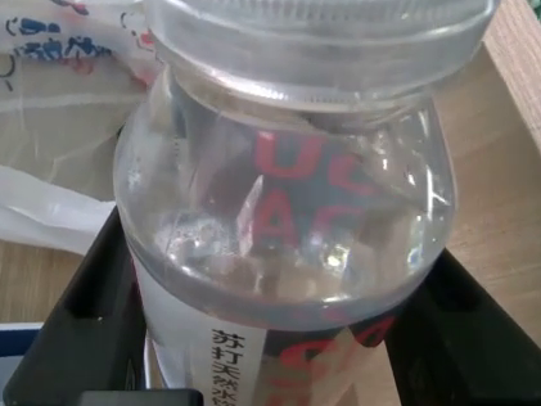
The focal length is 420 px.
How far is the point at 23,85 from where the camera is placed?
0.284 m

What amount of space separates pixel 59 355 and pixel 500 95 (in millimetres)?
260

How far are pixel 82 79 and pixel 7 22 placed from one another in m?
0.066

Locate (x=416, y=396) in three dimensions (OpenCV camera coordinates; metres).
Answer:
(0.028, 0.038, 0.085)

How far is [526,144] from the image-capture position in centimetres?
24.2

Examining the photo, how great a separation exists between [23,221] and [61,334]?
0.144 m

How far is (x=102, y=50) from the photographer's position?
337 millimetres

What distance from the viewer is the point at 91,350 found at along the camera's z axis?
0.068 m

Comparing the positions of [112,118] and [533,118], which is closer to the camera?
[533,118]

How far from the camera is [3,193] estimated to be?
16.3 cm

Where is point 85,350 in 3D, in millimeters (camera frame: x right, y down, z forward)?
(-31, 25, 67)

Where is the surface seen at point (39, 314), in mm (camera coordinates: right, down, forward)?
(-137, 66, 231)

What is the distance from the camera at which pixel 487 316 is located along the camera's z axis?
0.268ft

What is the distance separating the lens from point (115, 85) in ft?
1.139

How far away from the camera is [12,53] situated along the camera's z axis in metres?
0.284

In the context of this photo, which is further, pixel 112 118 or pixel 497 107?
pixel 112 118

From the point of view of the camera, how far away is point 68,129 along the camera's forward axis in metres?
0.296

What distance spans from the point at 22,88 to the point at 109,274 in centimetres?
26.6

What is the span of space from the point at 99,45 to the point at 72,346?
0.324 metres

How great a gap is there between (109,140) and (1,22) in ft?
0.358
